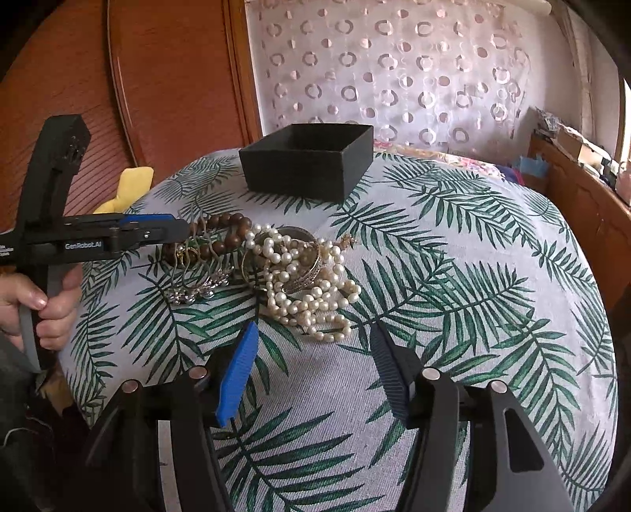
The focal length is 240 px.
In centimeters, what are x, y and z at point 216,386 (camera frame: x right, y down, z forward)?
(-3.3, 4.1, 7.0)

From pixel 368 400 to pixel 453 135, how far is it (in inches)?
84.06

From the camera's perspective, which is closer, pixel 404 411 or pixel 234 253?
pixel 404 411

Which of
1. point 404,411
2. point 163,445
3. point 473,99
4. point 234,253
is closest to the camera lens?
point 404,411

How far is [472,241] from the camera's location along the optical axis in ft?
0.609

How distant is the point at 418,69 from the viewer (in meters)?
1.279

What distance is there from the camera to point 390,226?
209mm

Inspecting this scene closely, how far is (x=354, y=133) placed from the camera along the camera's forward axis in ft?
0.949

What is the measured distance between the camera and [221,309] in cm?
16.3

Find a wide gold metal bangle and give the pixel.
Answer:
(304,256)

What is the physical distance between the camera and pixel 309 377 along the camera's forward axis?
0.124 meters

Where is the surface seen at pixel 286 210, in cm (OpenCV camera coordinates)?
(-2.8, -5.6, 24.5)

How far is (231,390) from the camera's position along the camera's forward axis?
0.074 meters

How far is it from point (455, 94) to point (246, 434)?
2172 millimetres

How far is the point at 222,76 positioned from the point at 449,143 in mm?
1747

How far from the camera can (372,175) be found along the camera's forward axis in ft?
0.944

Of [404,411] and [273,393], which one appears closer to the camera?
[404,411]

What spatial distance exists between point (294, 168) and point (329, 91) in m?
2.007
